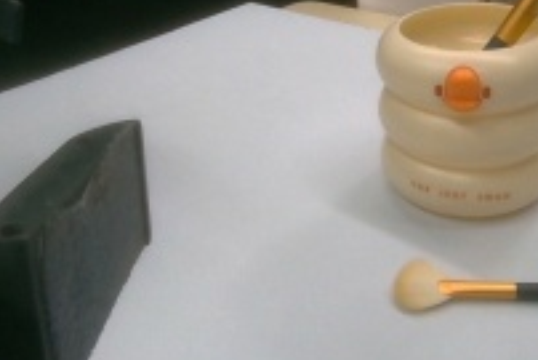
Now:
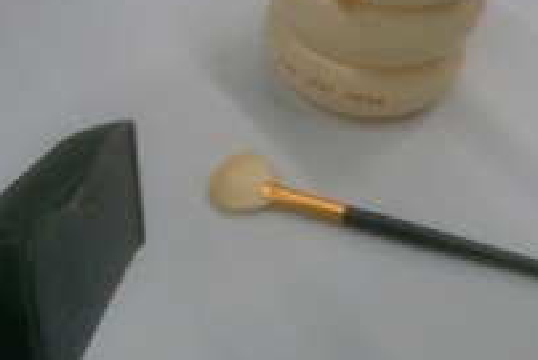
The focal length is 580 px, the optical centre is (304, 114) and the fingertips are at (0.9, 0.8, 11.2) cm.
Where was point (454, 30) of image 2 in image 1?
out of view
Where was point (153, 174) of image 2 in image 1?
[338, 297]
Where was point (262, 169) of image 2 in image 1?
[432, 271]
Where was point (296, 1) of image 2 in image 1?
[417, 129]
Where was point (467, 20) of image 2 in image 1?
out of view
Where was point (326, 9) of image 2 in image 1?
[445, 129]
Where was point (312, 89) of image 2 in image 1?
[447, 200]
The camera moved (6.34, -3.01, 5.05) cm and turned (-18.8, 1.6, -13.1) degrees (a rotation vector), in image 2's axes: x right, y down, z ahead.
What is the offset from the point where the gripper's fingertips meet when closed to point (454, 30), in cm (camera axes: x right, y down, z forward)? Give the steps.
Match in image 1: out of view, so can't triangulate
Depth ~ 24.5 cm
Right of the camera = (x - centre x) * depth / focal length = (454 - 304) * 24.5 / 580 = 6.3 cm
Down from the camera = (y - centre y) * depth / focal length = (30 - 114) * 24.5 / 580 = -3.5 cm
From the fingertips = (right, down, depth) - fingertips = (6.3, -3.5, 24.5) - (0.9, 0.8, 11.2) = (5.4, -4.3, 13.3) cm
If I closed now, would that point be between the fingertips? no
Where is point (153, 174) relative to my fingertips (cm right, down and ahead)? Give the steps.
Match in image 1: (338, 297)
Lens distortion: small
Without the rotation = (338, 297) rotated by (18.8, -1.6, 13.1) degrees = (301, 103)
Disparity in x = 301 - 153 = 148 px
Pixels from centre = 301 - 304 = -3 px
Depth = (focal length * move right - pixels from centre * move ahead) / disparity = (580 * 6.34 - (-3) * 5.05) / 148 = (3677.2 - (-15.15)) / 148 = 3692.35 / 148 = 24.9 cm
Right of the camera = (x - centre x) * depth / focal length = (153 - 304) * 24.9 / 580 = -6.5 cm
Down from the camera = (y - centre y) * depth / focal length = (174 - 114) * 24.9 / 580 = 2.6 cm
From the fingertips = (right, down, depth) - fingertips = (-6.5, 2.6, 24.9) - (0.9, 0.8, 11.2) = (-7.4, 1.8, 13.7) cm
If I closed now, would that point be between the fingertips? no
